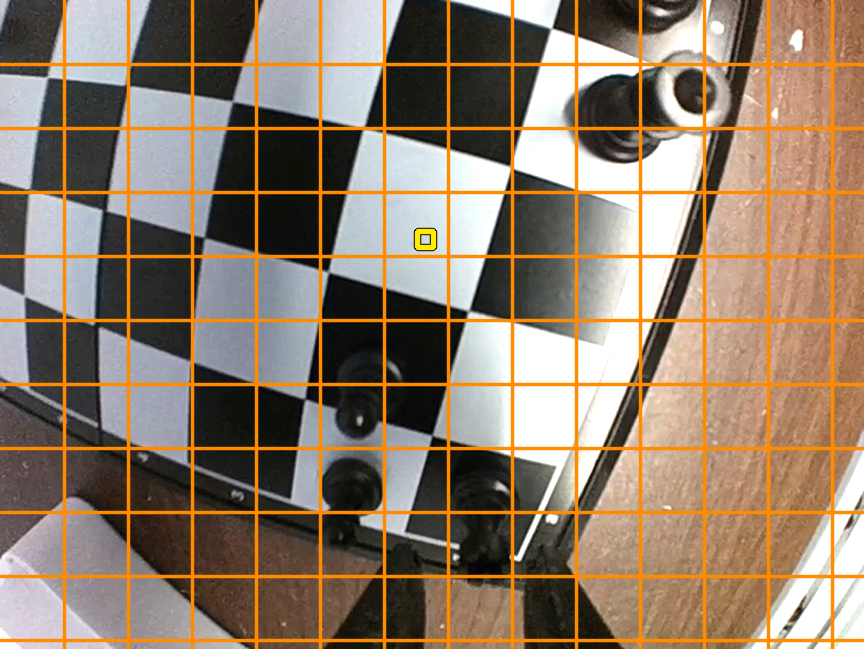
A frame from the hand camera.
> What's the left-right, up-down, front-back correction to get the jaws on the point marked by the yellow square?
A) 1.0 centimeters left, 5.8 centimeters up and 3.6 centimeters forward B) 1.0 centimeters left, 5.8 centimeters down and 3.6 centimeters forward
A
